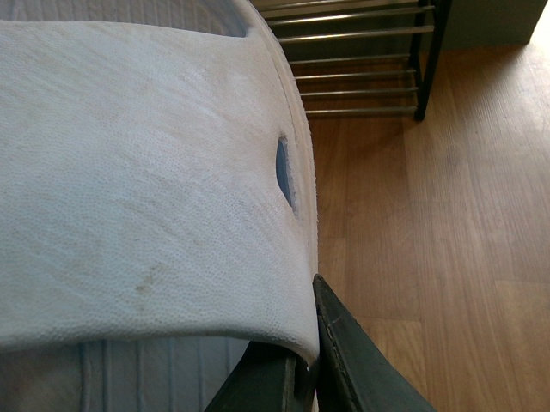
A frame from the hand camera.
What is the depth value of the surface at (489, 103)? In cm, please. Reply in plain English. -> About 68.0 cm from the camera.
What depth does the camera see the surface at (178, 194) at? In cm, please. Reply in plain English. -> Close to 5.9 cm.
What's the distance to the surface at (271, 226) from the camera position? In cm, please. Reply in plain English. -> Roughly 6.8 cm from the viewpoint.
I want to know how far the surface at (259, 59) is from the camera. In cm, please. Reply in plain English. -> I'd estimate 9.1 cm.
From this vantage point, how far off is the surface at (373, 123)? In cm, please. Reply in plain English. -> Depth: 69.9 cm.
